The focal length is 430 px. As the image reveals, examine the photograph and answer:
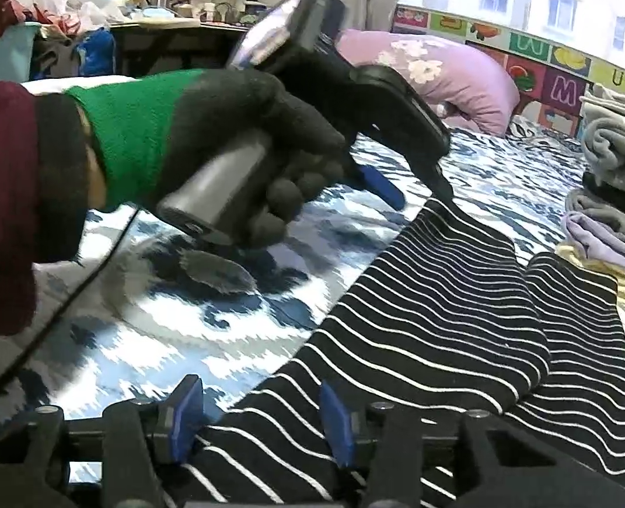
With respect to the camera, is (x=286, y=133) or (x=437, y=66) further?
(x=437, y=66)

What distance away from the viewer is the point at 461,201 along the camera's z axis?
486 mm

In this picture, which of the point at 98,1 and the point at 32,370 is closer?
the point at 32,370

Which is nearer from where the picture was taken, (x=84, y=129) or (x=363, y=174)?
(x=84, y=129)

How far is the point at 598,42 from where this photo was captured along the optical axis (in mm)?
1258

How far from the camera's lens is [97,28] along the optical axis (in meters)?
1.145

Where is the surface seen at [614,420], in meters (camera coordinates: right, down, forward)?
(0.151, 0.076, 0.163)

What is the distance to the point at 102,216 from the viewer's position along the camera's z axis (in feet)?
0.987

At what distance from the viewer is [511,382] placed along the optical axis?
0.170 m

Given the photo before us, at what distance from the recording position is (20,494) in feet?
0.153

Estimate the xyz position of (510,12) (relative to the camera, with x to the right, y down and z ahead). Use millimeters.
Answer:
(815, -965, 1421)

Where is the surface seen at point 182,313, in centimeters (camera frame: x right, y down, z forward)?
(-6.7, 3.1, 21.8)

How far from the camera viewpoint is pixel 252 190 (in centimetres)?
21.2

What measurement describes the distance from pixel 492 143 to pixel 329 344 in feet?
3.396

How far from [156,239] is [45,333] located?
11.3 centimetres

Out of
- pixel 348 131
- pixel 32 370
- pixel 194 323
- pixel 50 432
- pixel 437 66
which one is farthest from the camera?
pixel 437 66

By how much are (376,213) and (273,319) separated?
7.98 inches

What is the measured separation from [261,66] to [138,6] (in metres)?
1.620

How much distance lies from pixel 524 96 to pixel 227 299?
1.648m

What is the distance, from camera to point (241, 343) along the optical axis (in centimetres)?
20.7

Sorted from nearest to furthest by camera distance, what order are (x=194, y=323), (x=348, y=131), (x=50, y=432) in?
(x=50, y=432)
(x=194, y=323)
(x=348, y=131)

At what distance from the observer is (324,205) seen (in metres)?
0.390

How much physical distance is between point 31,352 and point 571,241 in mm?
433
